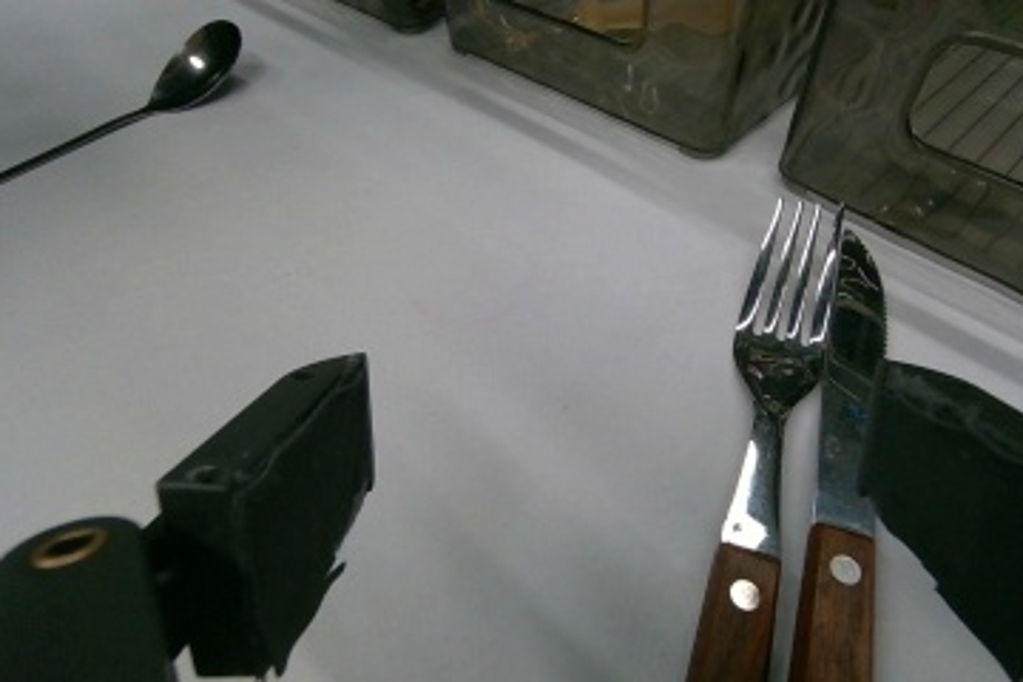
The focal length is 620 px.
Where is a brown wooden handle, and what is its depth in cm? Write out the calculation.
Location: (731, 649)
Edges: (703, 611), (770, 624)
Apparent size = √((770 - 703)² + (624 - 611)²) = 68 px
Physical size ≈ 1.3 cm
Depth = focal length · physical size / apparent size = 620 · 1.3 / 68 = 11.9 cm
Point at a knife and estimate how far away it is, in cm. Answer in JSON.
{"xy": [831, 640], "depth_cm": 11.6}
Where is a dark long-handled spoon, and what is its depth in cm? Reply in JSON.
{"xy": [191, 78], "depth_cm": 26.3}
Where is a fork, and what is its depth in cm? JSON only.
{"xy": [777, 348], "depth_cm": 16.8}
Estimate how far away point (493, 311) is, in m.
0.184
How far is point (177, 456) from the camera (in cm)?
15.7
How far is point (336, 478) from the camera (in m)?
0.078
